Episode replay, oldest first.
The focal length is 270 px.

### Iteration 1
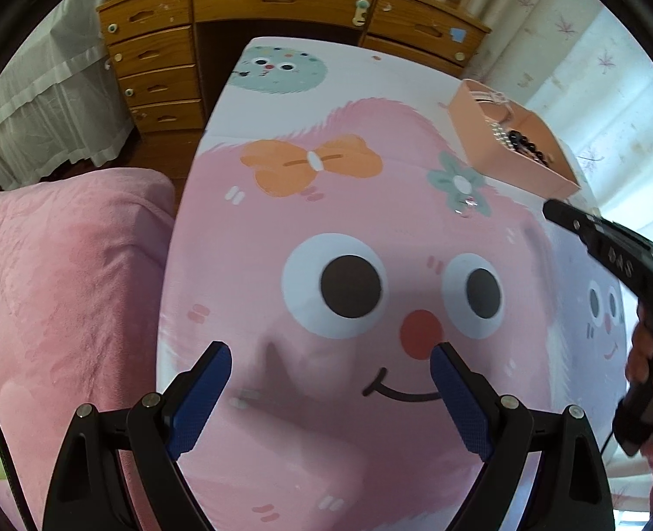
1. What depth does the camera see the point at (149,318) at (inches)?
13.6
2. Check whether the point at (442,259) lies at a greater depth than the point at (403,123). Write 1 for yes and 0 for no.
0
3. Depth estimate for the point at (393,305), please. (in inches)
6.8
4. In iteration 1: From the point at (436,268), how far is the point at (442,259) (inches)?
0.4

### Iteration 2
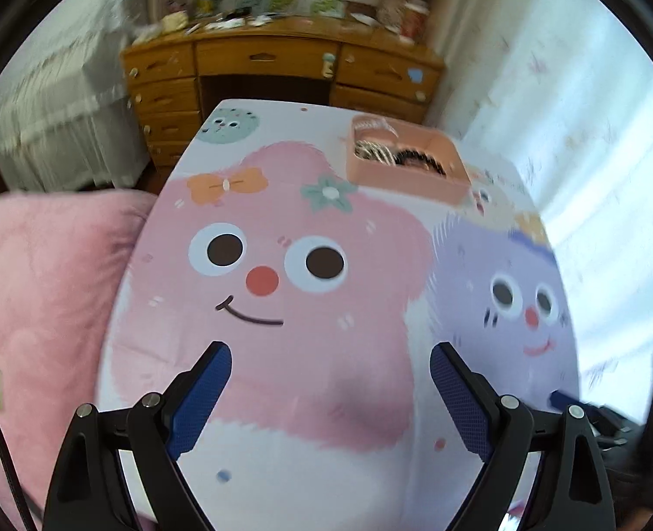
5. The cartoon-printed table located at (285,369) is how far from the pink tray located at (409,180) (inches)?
11.1
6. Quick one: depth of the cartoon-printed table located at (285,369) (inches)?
9.2
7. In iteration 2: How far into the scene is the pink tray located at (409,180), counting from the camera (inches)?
13.4
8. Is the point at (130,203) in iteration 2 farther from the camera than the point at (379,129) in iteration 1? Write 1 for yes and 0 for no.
1
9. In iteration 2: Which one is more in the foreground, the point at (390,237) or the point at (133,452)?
point at (133,452)
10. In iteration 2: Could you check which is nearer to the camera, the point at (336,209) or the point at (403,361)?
point at (403,361)
